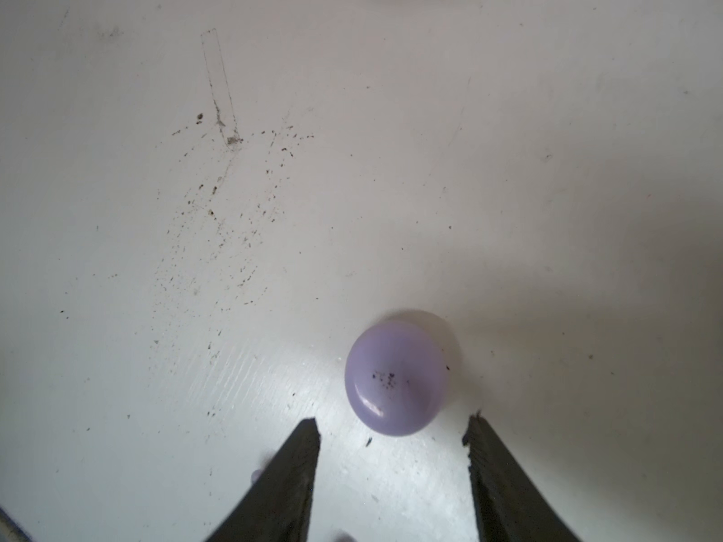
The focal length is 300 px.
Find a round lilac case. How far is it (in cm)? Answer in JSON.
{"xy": [394, 367], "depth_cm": 13.8}
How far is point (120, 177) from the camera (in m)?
0.208
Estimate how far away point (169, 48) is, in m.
0.215
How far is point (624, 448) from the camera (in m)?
0.136
